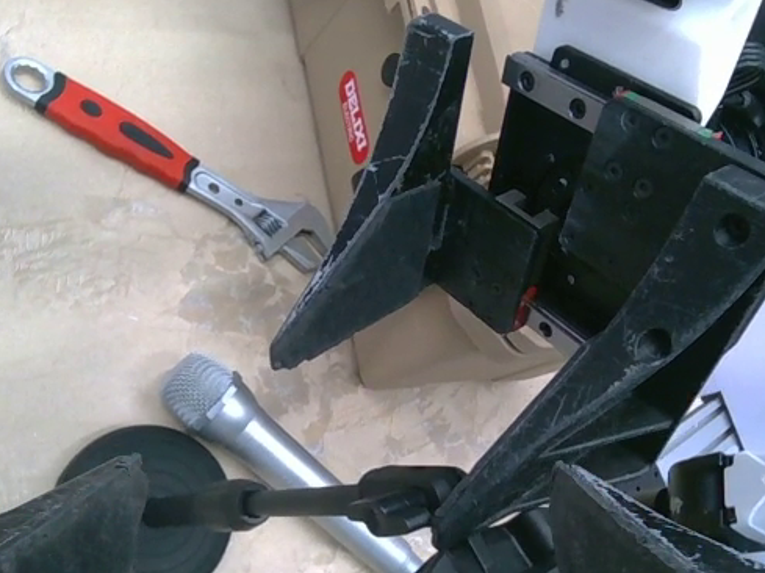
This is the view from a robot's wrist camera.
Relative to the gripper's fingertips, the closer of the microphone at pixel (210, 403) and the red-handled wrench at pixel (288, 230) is the microphone.
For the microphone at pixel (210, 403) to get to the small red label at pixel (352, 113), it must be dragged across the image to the right.
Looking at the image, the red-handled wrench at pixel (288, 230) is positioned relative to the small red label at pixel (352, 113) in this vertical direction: down.
